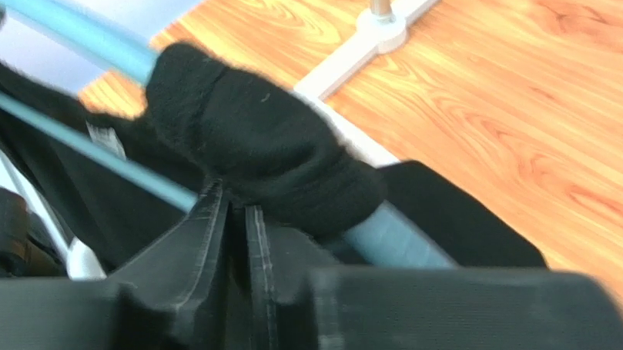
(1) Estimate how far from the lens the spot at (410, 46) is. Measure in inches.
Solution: Roughly 24.1 in.
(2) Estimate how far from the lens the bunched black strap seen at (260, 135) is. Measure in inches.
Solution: Roughly 4.9 in.
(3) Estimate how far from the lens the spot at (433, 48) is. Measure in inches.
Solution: Roughly 23.8 in.
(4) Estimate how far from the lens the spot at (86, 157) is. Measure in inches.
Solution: Roughly 8.2 in.
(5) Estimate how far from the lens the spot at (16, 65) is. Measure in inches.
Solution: Roughly 25.6 in.
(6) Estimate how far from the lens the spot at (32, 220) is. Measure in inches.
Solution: Roughly 21.6 in.
